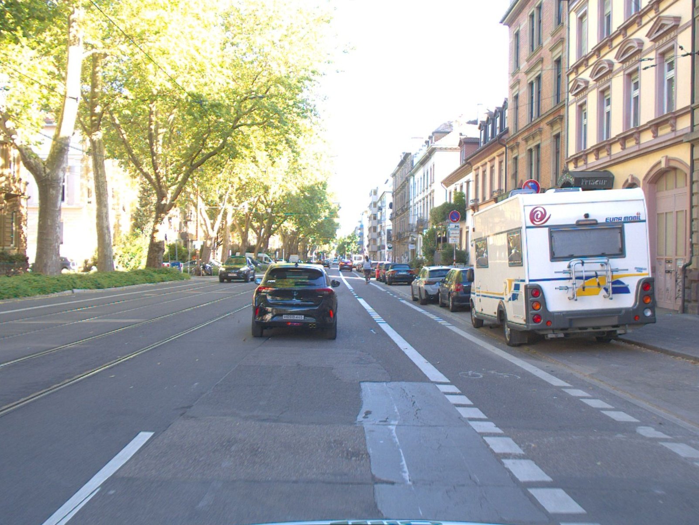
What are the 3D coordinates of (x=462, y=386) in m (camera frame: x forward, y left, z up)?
(9.05, -1.45, -1.51)

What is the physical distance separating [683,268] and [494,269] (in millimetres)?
7818

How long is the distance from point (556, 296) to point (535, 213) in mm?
1433

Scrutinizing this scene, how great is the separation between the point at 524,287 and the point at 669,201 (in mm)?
11305

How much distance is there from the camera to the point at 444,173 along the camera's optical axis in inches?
2729

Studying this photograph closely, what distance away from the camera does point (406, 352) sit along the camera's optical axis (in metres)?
12.3

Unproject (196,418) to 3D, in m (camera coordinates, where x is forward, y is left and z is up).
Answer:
(6.88, 1.49, -1.44)

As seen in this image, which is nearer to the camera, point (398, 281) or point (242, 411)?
point (242, 411)

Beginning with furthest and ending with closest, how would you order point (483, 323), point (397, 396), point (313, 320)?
point (483, 323)
point (313, 320)
point (397, 396)

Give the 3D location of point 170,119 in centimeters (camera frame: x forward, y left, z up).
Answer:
(4854, 1236, 941)

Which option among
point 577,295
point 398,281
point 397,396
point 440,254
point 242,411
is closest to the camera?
point 242,411

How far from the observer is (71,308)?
21166mm

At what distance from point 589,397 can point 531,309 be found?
369 centimetres

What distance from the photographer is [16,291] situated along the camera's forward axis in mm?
24894

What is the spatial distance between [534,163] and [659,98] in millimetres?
13690

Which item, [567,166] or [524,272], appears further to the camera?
[567,166]

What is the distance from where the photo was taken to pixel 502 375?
33.3 feet

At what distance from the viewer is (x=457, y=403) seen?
7.96m

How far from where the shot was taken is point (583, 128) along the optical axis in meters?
29.0

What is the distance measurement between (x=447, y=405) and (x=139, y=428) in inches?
130

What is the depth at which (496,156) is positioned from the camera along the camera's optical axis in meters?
43.6

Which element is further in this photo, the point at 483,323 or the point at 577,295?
the point at 483,323

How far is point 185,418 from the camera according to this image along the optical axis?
6.82 m
